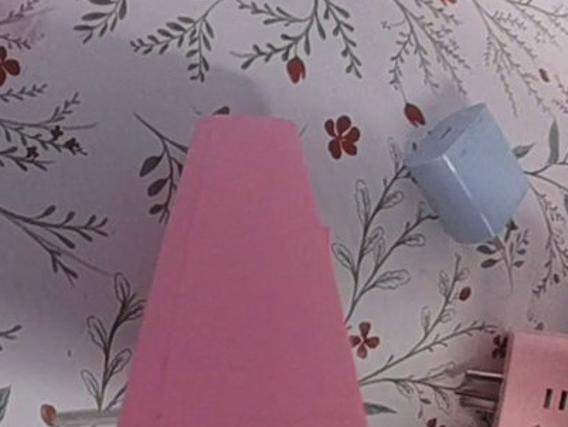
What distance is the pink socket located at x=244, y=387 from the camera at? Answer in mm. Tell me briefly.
Depth: 67 mm.

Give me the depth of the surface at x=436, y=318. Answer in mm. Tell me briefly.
Around 200 mm.

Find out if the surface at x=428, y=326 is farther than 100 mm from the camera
yes

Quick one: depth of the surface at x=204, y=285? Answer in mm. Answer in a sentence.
It's 82 mm away.

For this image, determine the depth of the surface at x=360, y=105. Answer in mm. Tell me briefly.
190 mm.

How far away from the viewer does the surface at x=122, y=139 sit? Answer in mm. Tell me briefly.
Approximately 152 mm.

